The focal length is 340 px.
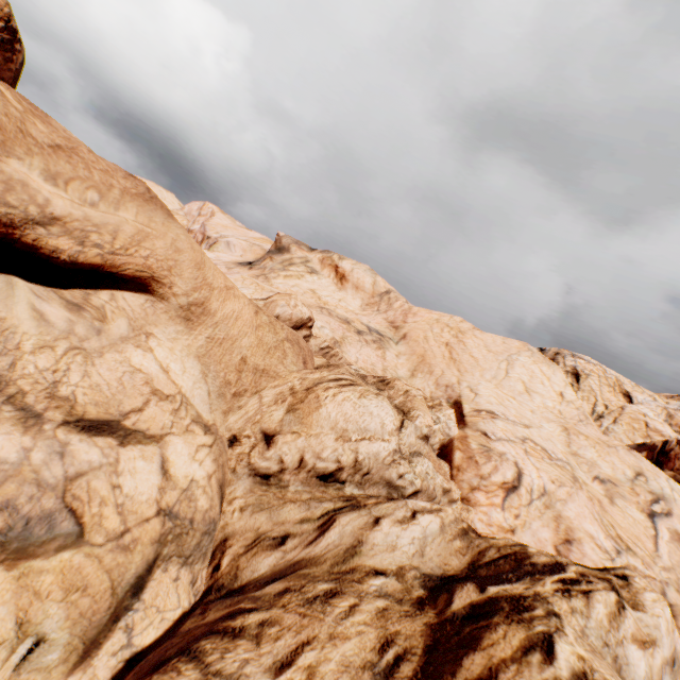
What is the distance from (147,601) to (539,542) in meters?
13.9

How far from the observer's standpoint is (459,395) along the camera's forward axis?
19.8 meters

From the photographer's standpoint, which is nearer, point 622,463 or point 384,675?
point 384,675

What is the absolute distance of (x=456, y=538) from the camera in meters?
7.12

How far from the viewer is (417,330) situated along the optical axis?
26312 millimetres

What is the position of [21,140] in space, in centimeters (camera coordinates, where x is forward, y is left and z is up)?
(757, 708, 443)

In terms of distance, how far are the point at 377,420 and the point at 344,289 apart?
2403 cm

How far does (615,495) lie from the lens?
15.0 metres

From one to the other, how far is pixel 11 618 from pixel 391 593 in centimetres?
576

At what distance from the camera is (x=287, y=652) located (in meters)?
4.45

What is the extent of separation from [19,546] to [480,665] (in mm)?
6718

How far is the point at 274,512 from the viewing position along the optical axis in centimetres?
844

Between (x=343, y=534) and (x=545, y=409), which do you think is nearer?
(x=343, y=534)

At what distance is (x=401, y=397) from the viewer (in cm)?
1276

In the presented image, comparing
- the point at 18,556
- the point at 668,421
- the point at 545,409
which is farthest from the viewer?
the point at 668,421

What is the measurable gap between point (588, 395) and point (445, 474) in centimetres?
6961

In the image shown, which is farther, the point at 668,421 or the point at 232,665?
the point at 668,421

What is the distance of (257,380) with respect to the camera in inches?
445

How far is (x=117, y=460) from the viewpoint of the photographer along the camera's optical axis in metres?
6.29

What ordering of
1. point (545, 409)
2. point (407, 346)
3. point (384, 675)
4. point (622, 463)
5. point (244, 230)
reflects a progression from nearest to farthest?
1. point (384, 675)
2. point (622, 463)
3. point (545, 409)
4. point (407, 346)
5. point (244, 230)

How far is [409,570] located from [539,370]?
19.8 m

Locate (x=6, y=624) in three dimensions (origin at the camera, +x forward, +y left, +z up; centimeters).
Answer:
(499, 489, -417)

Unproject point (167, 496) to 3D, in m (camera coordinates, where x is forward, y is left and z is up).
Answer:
(7.33, 3.72, -3.38)
